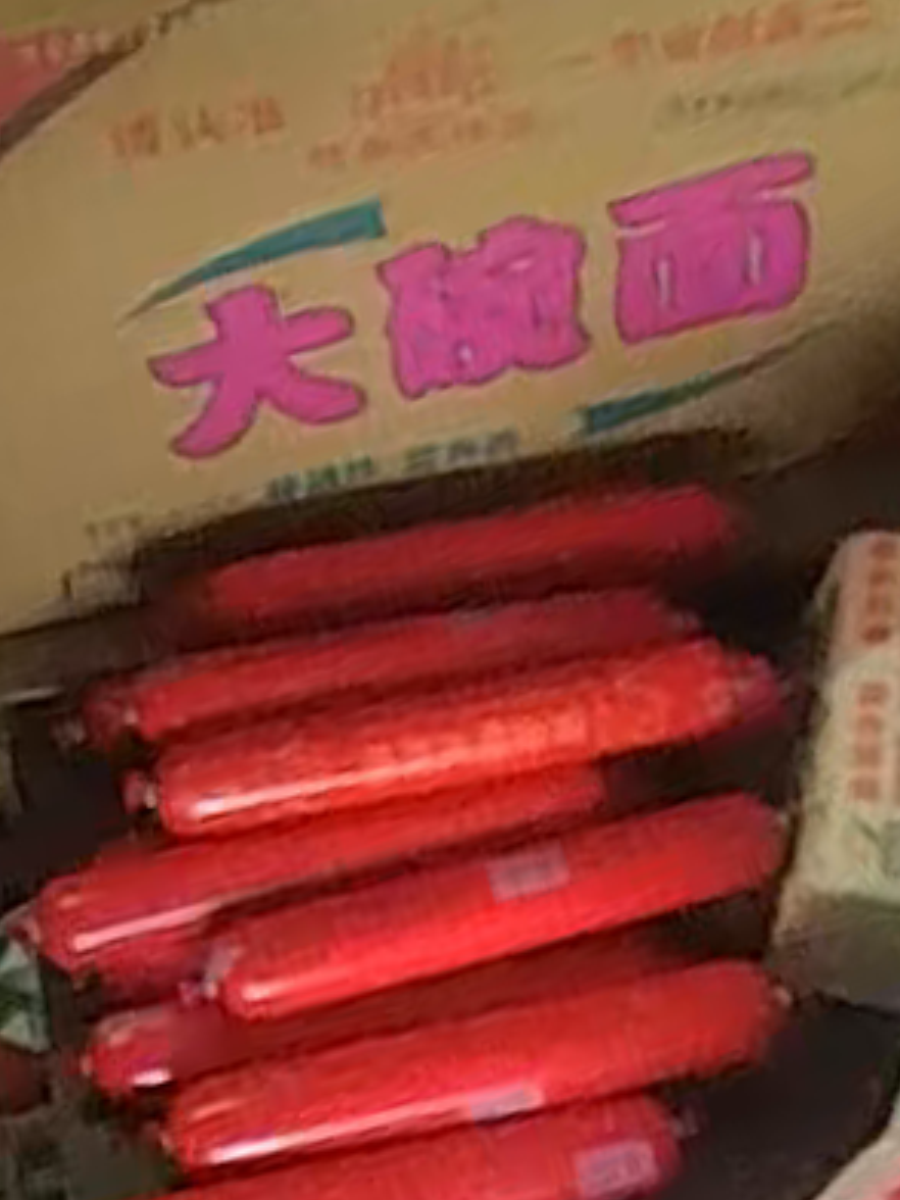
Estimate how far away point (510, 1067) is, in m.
0.540
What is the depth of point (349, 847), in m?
0.566
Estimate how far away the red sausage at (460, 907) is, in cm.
56.4
